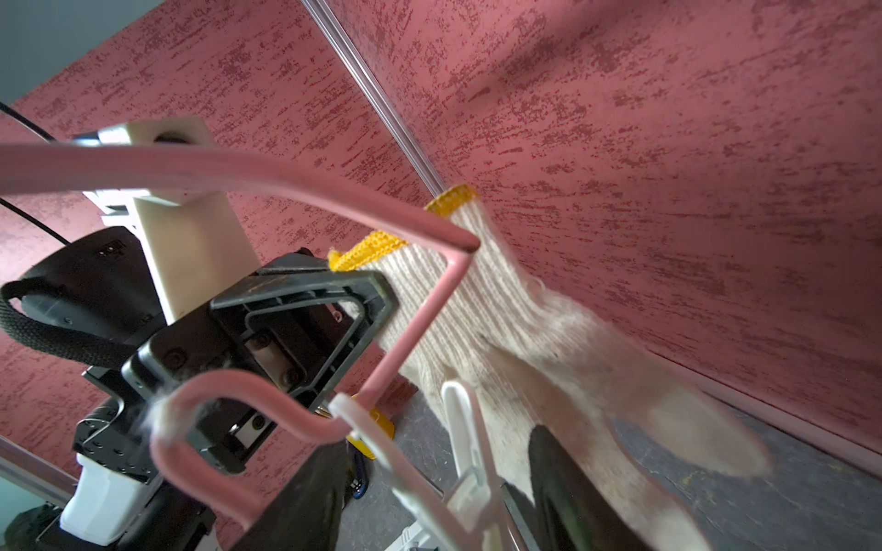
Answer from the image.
- Going left to right through the image, is the yellow cuff at x=384, y=245 the first of the beige glove at x=552, y=354 and the yellow cuff at x=384, y=245 you would count?
- Yes
- From the camera's view, which of left or right makes the statement 'the yellow cuff at x=384, y=245 lies to the ___ of the beige glove at x=552, y=354' untrue?
- Right
